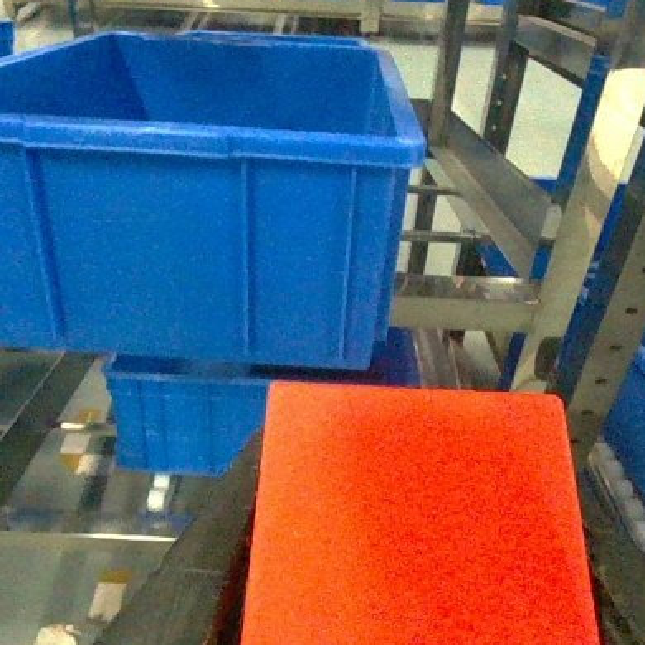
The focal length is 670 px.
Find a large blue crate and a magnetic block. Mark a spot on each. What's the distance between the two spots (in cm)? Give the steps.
Large blue crate: pixel (144, 186), depth ~ 40.6 cm
Magnetic block: pixel (417, 559), depth ~ 6.6 cm
Gap across the image ~ 15.7 cm
Depth gap = 40.6 - 6.6 = 34.0 cm
Distance = sqrt(gap across the image**2 + depth gap**2) = sqrt(15.7**2 + 34.0**2) = 37.4 cm
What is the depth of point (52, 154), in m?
0.399
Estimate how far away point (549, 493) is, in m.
0.071
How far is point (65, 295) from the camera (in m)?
0.454
